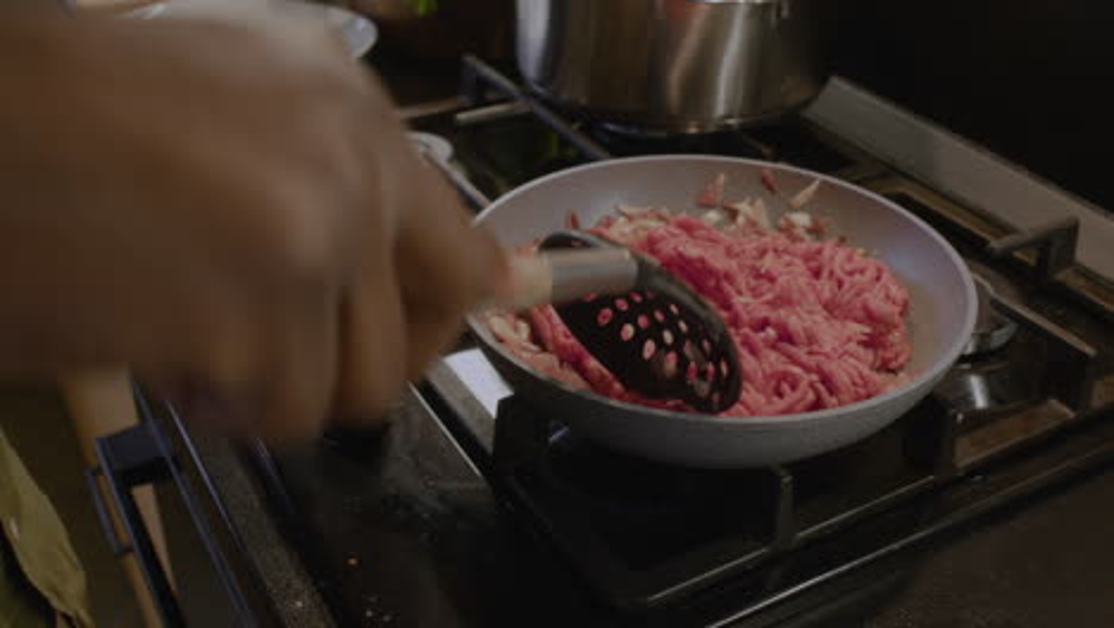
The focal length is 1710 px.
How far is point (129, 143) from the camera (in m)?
0.59
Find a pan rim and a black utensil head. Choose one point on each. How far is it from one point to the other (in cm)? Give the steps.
Pan rim: pixel (748, 419), depth ~ 83.9 cm
Black utensil head: pixel (655, 334), depth ~ 89.7 cm
Offset in the image plane ~ 5.9 cm
Depth offset = 89.7 - 83.9 = 5.8 cm
Distance = sqrt(offset in the image plane**2 + depth offset**2) = sqrt(5.9**2 + 5.8**2) = 8.3 cm
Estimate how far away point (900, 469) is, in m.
0.93
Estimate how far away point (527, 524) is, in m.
0.91
